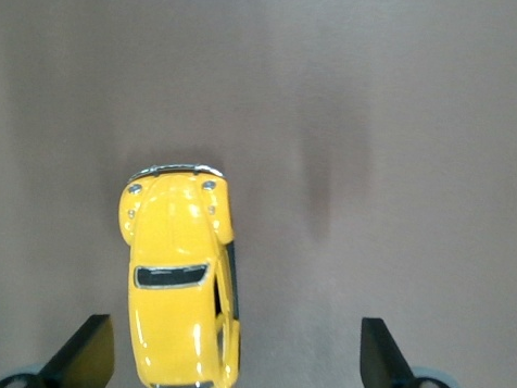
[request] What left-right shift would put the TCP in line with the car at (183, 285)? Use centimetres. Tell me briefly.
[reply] About 2.1 centimetres left, I think.
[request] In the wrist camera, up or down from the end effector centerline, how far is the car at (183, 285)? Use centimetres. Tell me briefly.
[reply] 1.9 centimetres up in the wrist view.
